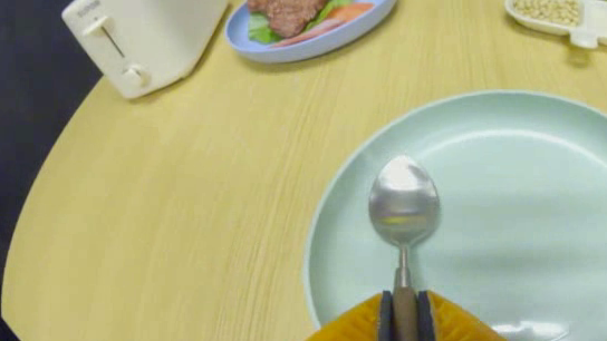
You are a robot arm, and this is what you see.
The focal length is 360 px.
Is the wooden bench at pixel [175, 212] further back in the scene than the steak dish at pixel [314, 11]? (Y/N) N.
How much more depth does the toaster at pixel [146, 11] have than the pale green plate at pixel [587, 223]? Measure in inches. 6.5 inches.
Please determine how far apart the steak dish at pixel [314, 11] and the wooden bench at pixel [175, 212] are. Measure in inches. 10.3 inches.
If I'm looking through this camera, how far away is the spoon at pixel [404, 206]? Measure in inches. 7.1 inches.
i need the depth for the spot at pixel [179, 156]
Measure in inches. 12.0 inches.
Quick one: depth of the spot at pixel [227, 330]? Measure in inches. 7.6 inches.
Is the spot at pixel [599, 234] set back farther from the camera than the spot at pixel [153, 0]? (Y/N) N.
